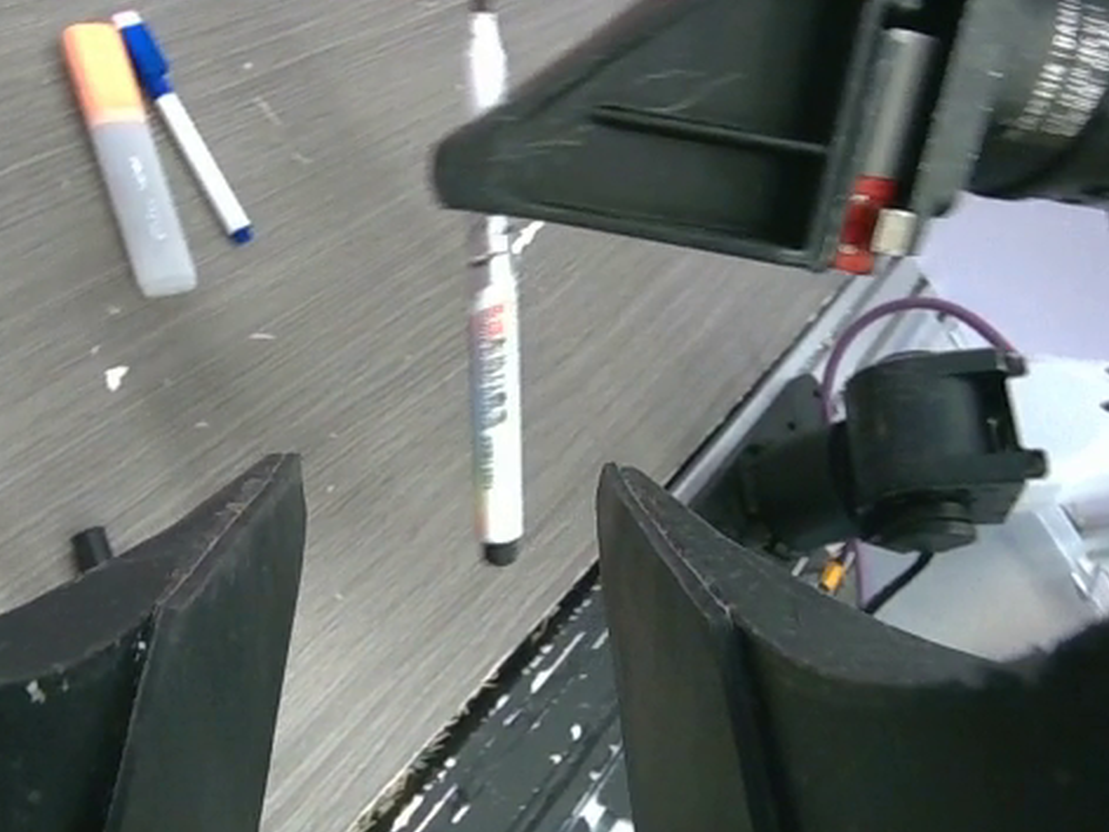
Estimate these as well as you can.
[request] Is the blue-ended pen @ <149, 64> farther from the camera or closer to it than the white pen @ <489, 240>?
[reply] farther
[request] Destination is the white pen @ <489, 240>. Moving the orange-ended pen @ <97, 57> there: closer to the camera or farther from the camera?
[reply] closer
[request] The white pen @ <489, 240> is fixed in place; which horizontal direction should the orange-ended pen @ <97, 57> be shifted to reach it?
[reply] right
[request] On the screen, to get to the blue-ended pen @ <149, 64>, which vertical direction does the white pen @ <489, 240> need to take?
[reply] up
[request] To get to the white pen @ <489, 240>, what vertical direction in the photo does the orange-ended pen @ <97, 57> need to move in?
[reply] down
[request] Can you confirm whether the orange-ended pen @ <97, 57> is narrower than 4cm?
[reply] yes
